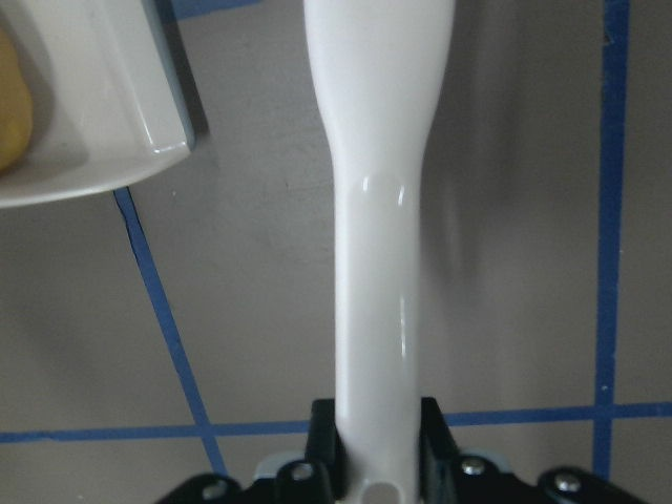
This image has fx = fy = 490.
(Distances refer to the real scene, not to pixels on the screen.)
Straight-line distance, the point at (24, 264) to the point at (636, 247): 0.33 meters.
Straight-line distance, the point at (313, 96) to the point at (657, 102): 0.15 meters.
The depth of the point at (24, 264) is 0.28 meters.
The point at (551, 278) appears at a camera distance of 0.24 meters.
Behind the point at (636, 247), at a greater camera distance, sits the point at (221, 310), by 0.04 meters.
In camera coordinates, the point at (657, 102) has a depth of 0.21 meters.
